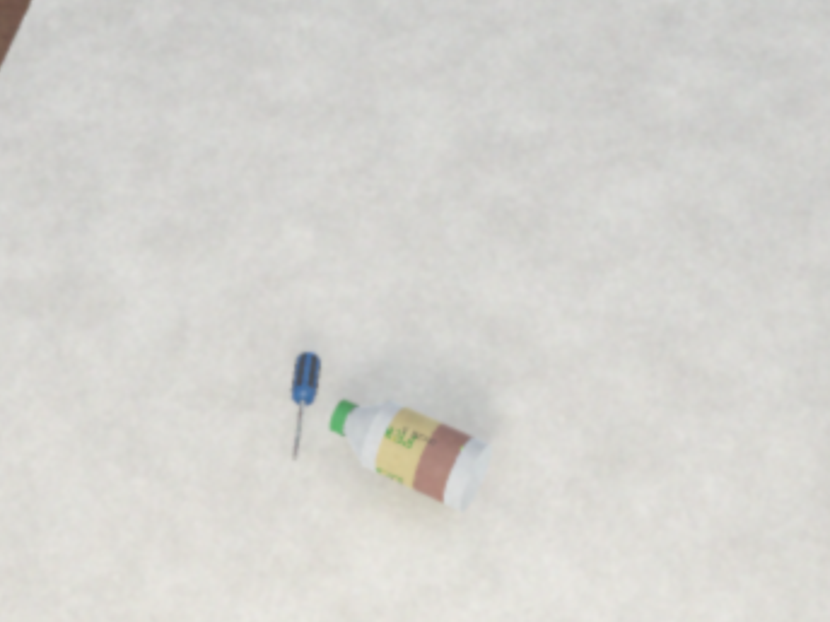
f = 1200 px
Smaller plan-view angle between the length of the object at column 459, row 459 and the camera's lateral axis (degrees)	28°
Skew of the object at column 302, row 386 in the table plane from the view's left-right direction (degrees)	87°
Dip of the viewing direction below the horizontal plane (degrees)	51°
